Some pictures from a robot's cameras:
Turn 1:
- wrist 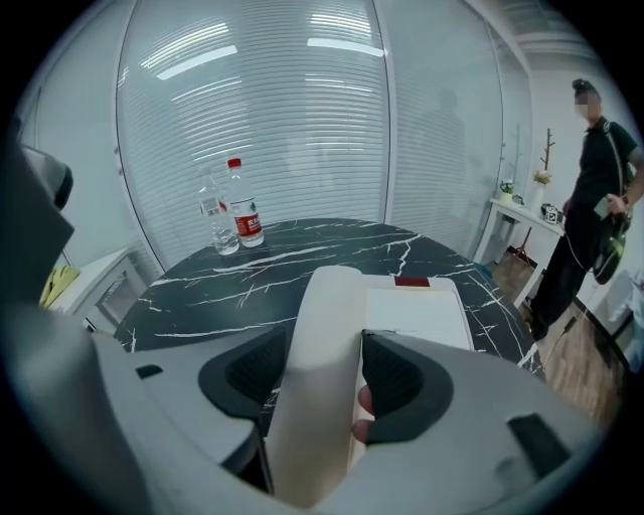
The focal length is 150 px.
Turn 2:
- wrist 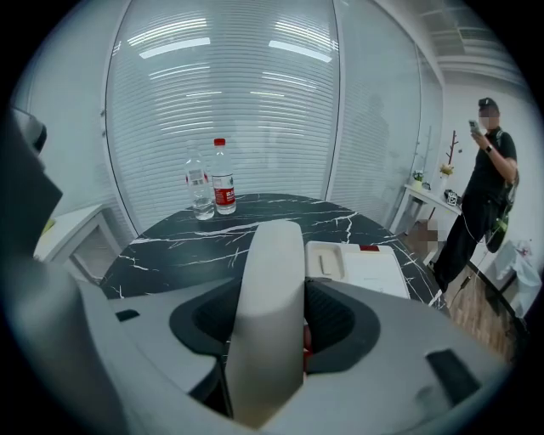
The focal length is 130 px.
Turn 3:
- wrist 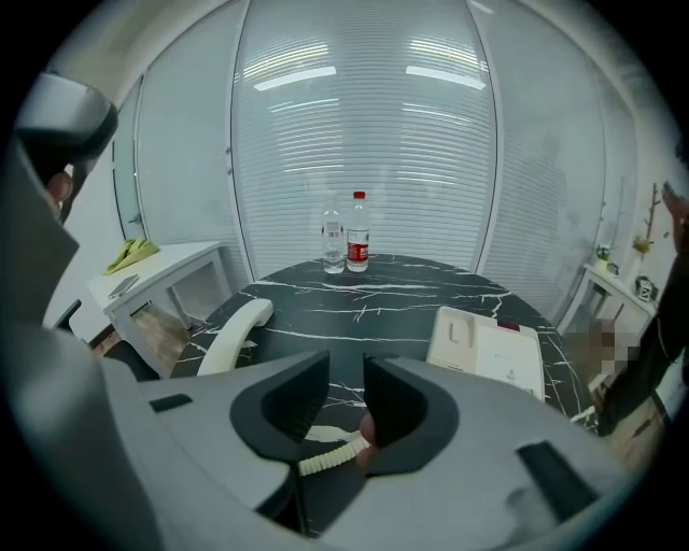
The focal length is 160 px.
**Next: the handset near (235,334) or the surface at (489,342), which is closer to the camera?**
surface at (489,342)

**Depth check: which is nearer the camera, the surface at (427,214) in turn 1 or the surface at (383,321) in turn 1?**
surface at (383,321) in turn 1

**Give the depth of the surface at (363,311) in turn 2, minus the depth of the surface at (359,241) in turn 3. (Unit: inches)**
-15.1

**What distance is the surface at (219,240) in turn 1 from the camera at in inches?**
13.4

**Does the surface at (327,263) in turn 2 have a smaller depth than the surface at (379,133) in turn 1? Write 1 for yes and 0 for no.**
1

